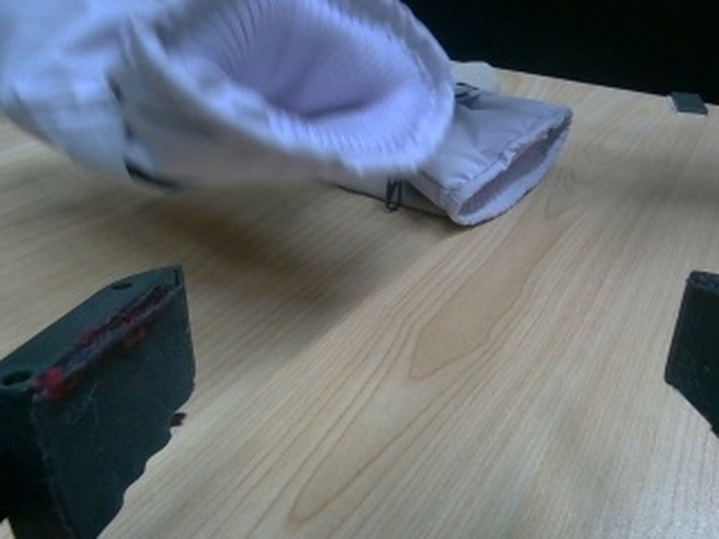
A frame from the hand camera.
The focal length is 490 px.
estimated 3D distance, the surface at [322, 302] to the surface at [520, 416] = 8.8 centimeters
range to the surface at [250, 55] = 14.0 centimeters
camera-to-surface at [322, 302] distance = 20.0 centimeters
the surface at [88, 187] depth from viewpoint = 29.1 centimeters
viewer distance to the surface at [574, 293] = 19.7 centimeters
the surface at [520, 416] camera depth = 15.1 centimeters
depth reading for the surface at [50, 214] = 26.6 centimeters
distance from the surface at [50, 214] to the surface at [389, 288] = 19.1 centimeters
